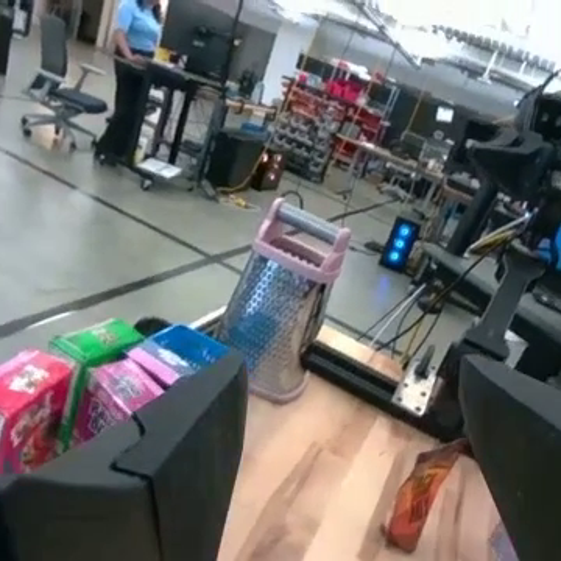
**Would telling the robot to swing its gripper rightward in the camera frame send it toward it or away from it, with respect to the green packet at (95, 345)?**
away from it

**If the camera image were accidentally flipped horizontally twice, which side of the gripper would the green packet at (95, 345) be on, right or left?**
left

